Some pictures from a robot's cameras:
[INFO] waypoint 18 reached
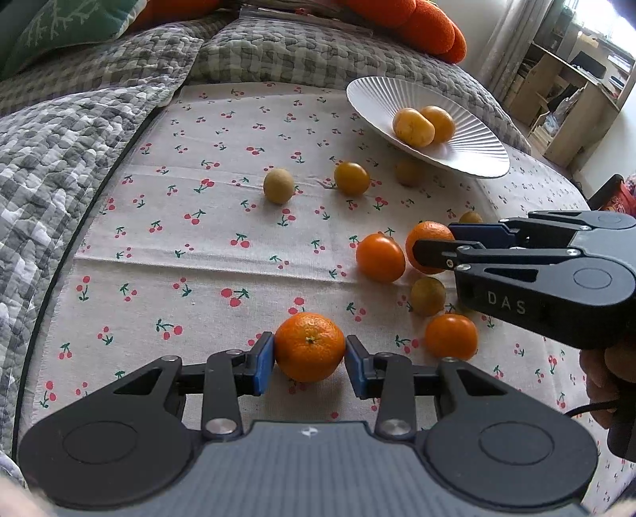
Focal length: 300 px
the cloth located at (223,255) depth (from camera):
19.6 cm
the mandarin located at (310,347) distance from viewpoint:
13.5 cm
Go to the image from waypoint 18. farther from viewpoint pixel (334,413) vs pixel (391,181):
Pixel (391,181)
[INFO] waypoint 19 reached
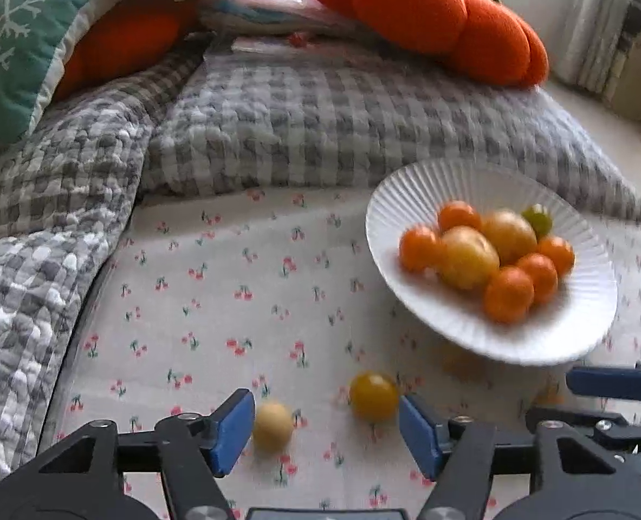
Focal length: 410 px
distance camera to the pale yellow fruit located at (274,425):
20.9 cm
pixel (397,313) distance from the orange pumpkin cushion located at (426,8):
33.3 cm
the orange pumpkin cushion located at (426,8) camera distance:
36.9 cm
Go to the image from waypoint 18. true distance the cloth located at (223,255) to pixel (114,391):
13.9 cm
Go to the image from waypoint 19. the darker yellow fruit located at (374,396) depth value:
22.2 cm
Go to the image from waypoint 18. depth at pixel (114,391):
6.5 cm
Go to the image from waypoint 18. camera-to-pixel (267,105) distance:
30.7 cm
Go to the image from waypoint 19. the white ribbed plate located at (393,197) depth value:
31.9 cm
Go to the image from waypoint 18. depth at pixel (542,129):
137.8 cm
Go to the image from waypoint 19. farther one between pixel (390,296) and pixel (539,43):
Pixel (539,43)
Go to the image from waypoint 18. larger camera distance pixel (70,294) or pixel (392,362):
Pixel (70,294)
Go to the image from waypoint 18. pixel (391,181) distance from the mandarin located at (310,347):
19.9 cm
